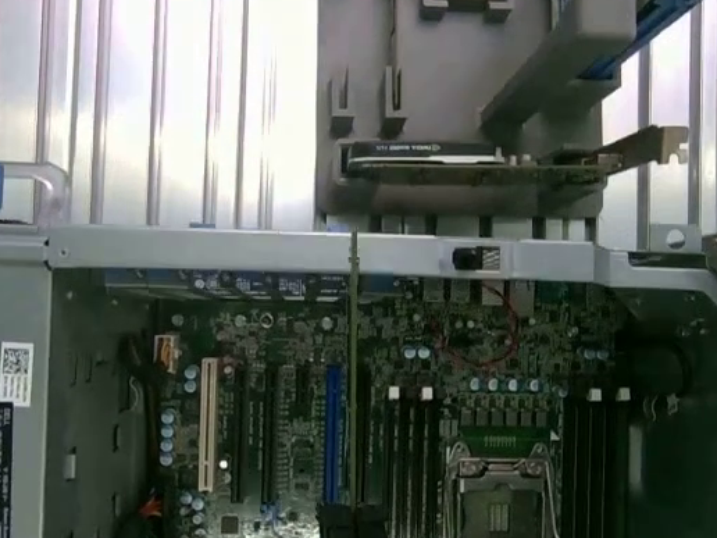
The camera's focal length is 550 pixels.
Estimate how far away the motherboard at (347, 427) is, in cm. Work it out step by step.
Real size ≈ 27.2 cm
Edges: (160, 422), (563, 433)
Size in pixels = √((563 - 160)² + (433 - 422)²) = 403 px
Distance = focal length · real size / size in pixels = 550 · 27.2 / 403 = 37.1 cm
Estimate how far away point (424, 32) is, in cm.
38.9
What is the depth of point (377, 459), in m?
0.369
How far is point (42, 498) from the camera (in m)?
0.220
